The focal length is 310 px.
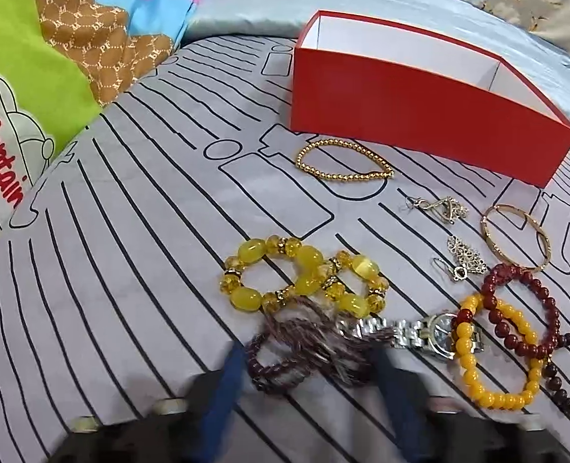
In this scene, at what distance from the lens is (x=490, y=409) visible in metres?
0.103

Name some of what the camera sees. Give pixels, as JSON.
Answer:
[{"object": "purple bracelet", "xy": [305, 354]}]

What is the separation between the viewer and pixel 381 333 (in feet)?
0.417

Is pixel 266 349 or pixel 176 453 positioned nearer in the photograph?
pixel 176 453

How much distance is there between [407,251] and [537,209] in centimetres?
14.0

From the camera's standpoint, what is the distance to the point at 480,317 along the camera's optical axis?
5.27 inches

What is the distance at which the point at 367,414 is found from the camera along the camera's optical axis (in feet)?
0.350

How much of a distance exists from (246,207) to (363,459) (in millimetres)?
139

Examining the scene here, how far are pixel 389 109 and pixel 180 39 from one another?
35.8 centimetres

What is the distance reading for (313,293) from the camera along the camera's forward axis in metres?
0.140

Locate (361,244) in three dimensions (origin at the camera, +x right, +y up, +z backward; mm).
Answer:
(40, -6, -160)

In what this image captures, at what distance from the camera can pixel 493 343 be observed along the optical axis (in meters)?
0.125

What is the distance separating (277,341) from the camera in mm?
127

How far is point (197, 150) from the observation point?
206 mm

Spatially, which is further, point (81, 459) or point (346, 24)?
point (346, 24)

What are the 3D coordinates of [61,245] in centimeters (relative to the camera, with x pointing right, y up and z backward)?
(-13.7, -0.4, -15.5)

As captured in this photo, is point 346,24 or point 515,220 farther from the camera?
point 346,24

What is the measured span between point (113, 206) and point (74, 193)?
0.044 metres
